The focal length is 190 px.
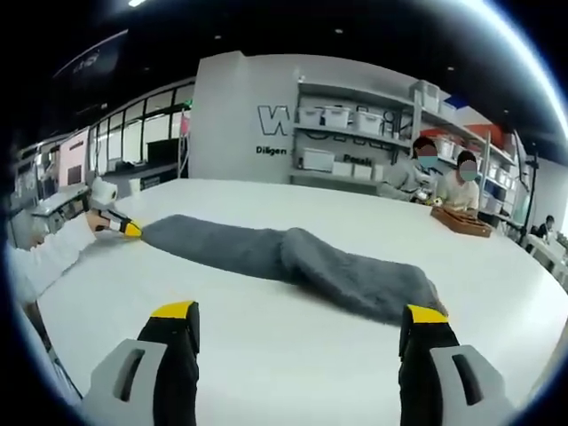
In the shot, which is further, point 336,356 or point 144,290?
point 144,290

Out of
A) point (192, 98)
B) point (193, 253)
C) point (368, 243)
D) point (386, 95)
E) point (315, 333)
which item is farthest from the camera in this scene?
point (192, 98)

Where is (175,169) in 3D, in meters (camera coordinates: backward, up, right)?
(-2.486, 0.844, -1.922)

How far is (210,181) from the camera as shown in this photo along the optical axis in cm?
106.0

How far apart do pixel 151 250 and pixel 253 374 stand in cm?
35.4

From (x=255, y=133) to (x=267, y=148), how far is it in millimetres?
306

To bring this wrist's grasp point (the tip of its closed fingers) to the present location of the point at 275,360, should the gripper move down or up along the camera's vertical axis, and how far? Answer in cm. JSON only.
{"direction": "down", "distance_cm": 10.6}

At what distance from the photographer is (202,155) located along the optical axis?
2581mm

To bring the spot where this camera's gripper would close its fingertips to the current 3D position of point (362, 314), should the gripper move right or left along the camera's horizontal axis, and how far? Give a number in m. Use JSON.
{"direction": "right", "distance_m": 0.091}

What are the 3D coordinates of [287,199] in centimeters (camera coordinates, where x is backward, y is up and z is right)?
(-81.7, 9.8, -3.1)

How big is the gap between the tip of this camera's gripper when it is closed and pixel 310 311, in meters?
0.149

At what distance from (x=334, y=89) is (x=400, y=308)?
2.349 metres

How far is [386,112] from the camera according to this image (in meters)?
2.231

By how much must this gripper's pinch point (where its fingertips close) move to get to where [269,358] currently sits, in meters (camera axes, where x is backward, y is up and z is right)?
(-0.046, -0.104, -0.041)

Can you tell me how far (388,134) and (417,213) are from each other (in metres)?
2.129

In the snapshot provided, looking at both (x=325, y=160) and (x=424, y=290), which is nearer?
(x=424, y=290)

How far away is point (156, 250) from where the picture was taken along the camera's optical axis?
341mm

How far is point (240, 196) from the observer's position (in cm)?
79.6

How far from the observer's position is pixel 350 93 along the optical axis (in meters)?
1.880

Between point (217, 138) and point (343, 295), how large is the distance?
9.576 feet

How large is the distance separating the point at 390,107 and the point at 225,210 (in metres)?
2.709

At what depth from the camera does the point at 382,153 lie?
248.1 cm

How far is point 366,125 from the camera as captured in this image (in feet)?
5.957

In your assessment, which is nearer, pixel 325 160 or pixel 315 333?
pixel 315 333

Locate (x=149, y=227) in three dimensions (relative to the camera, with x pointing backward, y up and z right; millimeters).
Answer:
(-403, -17, -400)

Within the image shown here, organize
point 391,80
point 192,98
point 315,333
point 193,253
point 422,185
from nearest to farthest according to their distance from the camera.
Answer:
point 315,333, point 193,253, point 422,185, point 391,80, point 192,98

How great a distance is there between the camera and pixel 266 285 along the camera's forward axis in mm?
301
